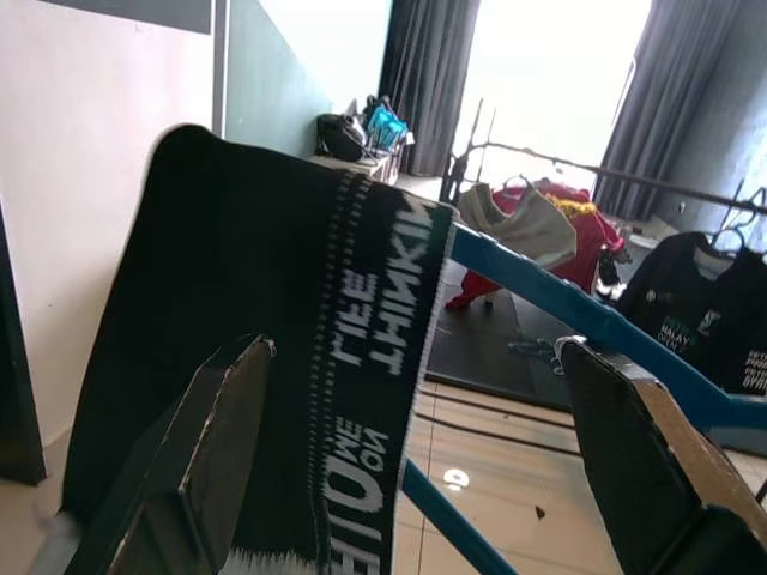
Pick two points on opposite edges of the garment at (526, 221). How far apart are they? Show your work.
Physical span ≈ 27.0 cm
Opposite edges: (468, 190), (576, 248)
Span in the image = sqrt((576 - 468)^2 + (248 - 190)^2) = 123 px
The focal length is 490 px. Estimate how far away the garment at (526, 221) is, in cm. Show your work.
Depth = focal length * physical span / span in the image = 490 * 27.0 / 123 = 107.6 cm
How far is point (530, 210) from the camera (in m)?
1.049
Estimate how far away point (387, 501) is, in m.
0.151
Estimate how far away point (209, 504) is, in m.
0.071
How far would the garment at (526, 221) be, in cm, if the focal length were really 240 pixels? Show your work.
Depth = focal length * physical span / span in the image = 240 * 27.0 / 123 = 52.7 cm
